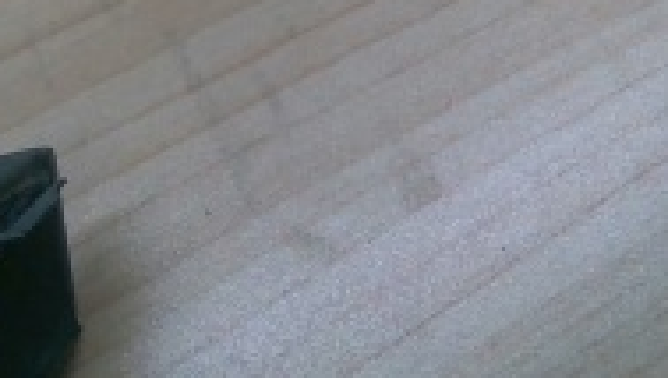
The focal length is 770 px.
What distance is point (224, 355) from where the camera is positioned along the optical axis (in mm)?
99

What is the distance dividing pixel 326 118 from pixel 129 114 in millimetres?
29

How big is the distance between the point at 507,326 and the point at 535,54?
4.1 centimetres

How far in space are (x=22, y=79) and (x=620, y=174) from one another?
0.287ft

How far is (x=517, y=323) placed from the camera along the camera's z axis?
9.8cm

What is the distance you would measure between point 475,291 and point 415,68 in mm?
34

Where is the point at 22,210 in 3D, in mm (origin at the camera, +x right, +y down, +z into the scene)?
(-32, 2, 80)

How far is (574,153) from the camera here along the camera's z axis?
0.350 ft

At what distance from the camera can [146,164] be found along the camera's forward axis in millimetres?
109

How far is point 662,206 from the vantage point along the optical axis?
10.3 centimetres

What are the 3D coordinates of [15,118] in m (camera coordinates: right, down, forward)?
(-0.046, -0.010, 0.112)

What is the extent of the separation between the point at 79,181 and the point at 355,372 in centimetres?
4.6

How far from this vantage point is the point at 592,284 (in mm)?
100

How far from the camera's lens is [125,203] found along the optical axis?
0.107 meters

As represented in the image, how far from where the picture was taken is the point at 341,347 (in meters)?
0.098

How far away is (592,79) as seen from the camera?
0.363ft

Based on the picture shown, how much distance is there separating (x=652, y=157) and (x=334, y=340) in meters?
0.051

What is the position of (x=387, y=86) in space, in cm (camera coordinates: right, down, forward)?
(0.8, -1.5, 11.2)
